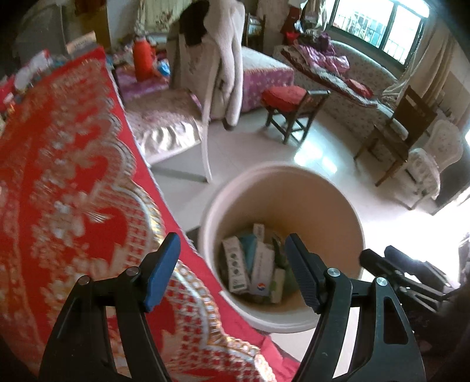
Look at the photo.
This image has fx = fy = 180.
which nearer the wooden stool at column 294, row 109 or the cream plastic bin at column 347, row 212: The cream plastic bin
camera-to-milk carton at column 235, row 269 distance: 0.336 m
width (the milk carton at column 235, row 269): 0.037 m
